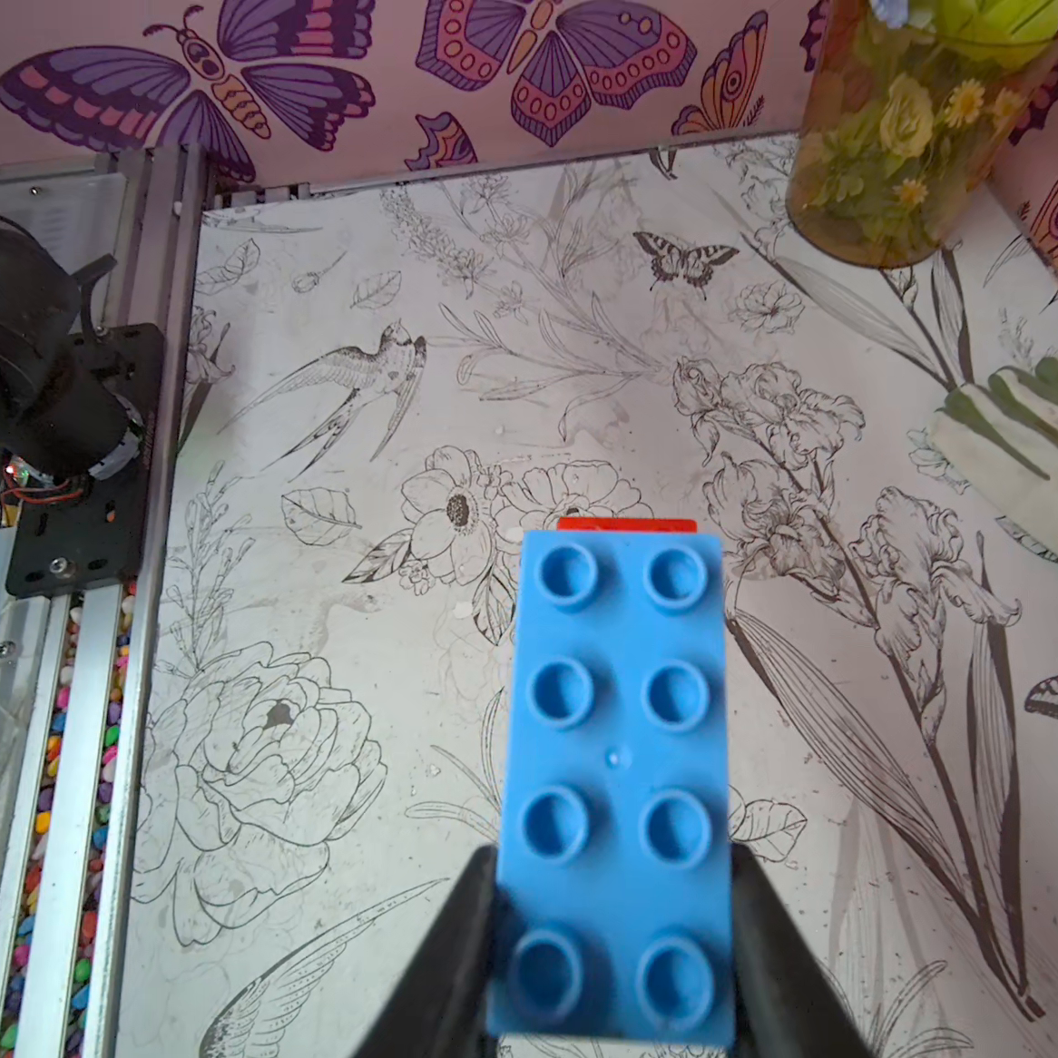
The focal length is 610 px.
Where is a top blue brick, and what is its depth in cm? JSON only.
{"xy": [616, 927], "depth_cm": 7.8}
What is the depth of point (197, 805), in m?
0.327
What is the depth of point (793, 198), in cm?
53.1
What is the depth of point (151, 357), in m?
0.443
